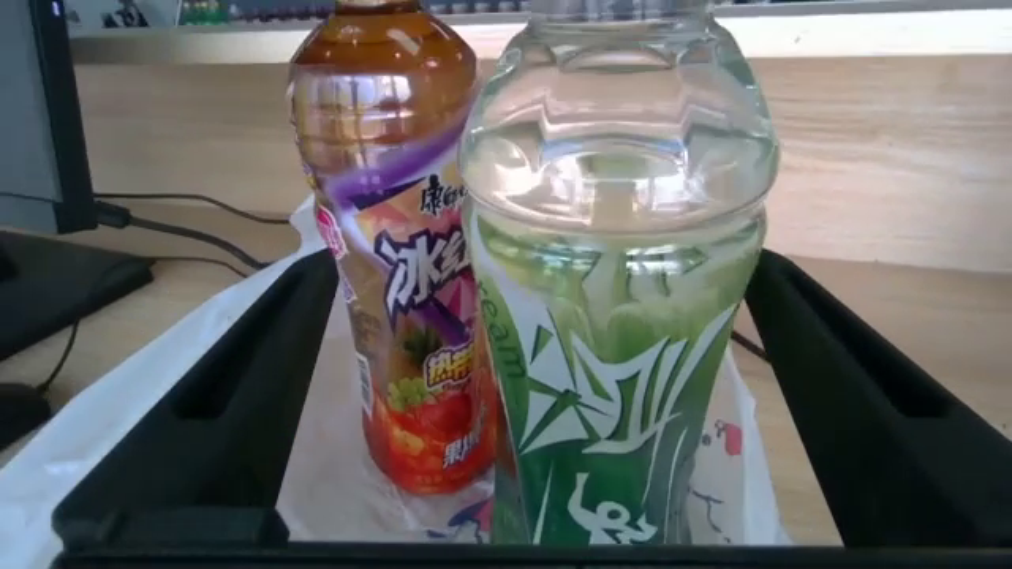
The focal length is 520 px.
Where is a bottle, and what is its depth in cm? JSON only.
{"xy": [620, 150], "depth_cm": 8.9}
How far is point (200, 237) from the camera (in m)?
0.46
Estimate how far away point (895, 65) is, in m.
0.32
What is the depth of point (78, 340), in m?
0.34
